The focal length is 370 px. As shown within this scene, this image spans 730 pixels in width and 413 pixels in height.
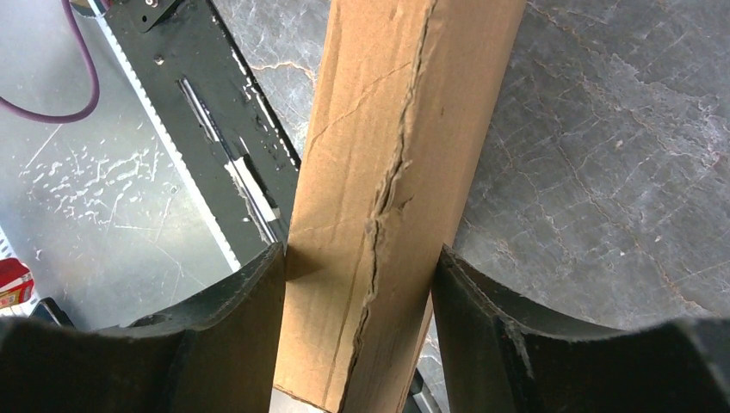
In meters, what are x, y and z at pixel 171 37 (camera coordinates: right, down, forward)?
(-0.189, -0.168, 0.364)

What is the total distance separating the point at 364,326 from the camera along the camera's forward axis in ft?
0.42

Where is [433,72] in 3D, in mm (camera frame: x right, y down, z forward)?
(22, -43, 117)

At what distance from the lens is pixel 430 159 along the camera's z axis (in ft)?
0.42

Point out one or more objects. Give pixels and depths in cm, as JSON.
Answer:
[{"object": "box", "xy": [387, 172], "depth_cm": 12.0}]

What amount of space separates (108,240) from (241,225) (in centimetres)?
20.1

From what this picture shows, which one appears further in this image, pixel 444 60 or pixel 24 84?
pixel 24 84

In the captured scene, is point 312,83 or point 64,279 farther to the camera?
point 64,279

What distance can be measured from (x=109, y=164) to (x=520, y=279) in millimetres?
450

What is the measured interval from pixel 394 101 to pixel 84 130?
18.16 inches

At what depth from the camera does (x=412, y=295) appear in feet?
0.46

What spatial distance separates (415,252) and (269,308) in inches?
2.14

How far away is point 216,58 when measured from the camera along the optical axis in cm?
35.2

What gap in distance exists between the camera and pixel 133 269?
1.460ft

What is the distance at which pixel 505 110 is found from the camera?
0.28m

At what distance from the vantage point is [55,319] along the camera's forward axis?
0.50 m

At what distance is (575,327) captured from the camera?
0.223 feet

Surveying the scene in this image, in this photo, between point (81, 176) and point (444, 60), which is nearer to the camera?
point (444, 60)
